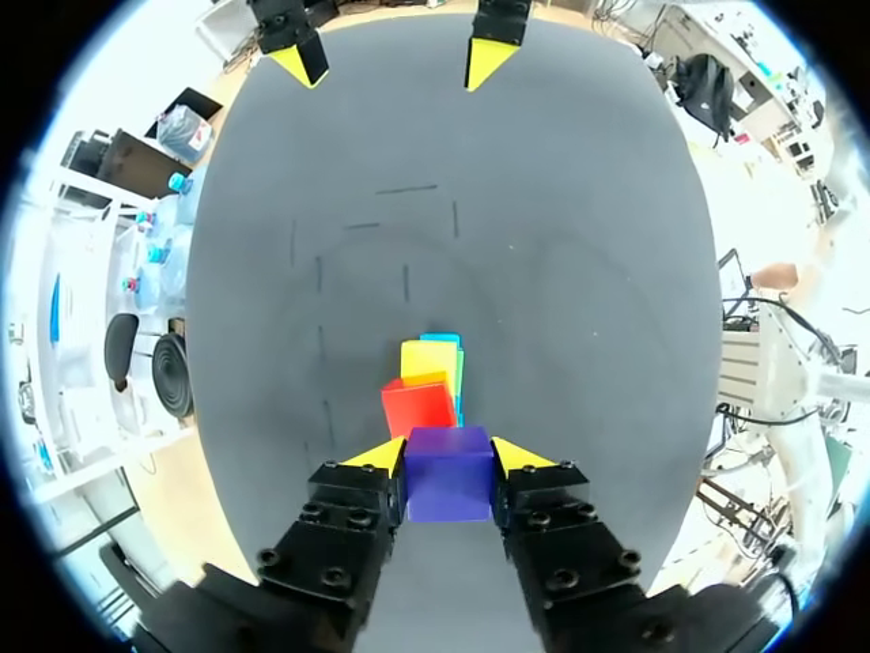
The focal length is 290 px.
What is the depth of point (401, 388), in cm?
13.4
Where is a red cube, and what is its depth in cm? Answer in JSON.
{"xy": [419, 406], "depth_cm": 13.2}
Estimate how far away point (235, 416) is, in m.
0.25
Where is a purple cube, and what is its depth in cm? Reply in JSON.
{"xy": [449, 474], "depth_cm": 9.3}
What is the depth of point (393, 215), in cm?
24.5
